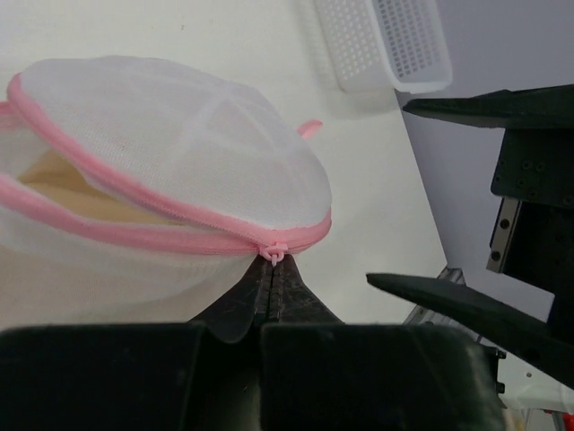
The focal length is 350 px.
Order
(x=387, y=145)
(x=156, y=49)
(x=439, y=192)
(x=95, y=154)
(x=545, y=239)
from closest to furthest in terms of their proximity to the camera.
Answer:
(x=95, y=154)
(x=545, y=239)
(x=156, y=49)
(x=387, y=145)
(x=439, y=192)

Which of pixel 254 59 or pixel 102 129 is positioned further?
pixel 254 59

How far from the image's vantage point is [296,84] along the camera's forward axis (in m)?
0.497

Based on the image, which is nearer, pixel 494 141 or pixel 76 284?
pixel 76 284

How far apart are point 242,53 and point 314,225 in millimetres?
358

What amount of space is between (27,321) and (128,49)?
0.818 ft

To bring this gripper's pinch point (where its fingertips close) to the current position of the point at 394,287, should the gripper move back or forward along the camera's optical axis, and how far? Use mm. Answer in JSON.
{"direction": "forward", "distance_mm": 28}

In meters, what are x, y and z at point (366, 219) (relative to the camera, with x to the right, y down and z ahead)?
(0.125, -0.002, 0.570)

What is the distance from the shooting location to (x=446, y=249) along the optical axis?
80.5cm

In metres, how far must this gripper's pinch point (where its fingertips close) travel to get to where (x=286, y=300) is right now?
0.059

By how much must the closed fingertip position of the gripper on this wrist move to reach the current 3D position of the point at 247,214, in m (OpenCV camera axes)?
(-0.012, -0.019, -0.002)

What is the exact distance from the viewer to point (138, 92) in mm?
193

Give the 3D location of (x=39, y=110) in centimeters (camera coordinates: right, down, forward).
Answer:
(-12.2, -5.3, 16.8)

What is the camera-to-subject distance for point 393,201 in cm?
64.1

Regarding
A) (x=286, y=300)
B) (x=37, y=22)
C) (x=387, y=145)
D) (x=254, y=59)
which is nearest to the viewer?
(x=286, y=300)

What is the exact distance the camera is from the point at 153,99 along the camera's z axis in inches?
7.53

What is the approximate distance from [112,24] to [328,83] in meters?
0.325

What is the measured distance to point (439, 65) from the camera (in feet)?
2.128

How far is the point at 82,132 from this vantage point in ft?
0.541

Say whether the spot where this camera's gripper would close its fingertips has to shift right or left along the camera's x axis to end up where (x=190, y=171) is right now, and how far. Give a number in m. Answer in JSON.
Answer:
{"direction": "left", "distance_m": 0.040}

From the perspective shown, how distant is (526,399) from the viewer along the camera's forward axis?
1.477 ft

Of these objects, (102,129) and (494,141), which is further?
(494,141)

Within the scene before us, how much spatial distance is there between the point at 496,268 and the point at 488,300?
42 mm

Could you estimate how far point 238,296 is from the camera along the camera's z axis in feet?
0.311

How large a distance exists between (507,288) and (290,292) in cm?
81.2

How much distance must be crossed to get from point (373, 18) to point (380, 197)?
27.6 cm

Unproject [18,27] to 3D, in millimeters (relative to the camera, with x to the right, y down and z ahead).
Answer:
(-210, -150, 270)
